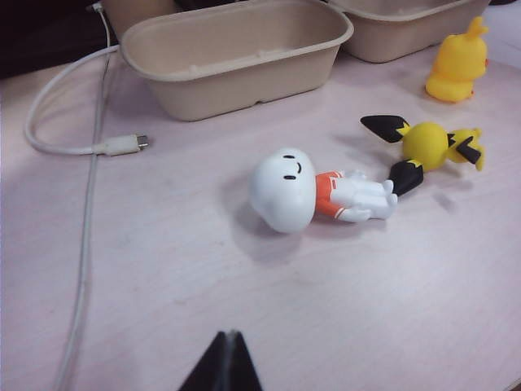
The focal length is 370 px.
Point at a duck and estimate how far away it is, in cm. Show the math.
Location: (457, 61)
Endpoints: (439, 49), (485, 69)
Span in the image = sqrt((485 - 439)^2 + (69 - 49)^2) = 50 px
True span: about 3.8 cm
Distance from the camera = focal length * true span / span in the image = 370 * 3.8 / 50 = 28.1 cm
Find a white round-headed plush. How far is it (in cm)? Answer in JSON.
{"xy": [285, 190], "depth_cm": 19.7}
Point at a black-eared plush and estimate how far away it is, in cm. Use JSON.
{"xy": [431, 144], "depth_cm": 23.5}
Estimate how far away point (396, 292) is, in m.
0.19
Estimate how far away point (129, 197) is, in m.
0.24
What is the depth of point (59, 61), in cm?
37.0
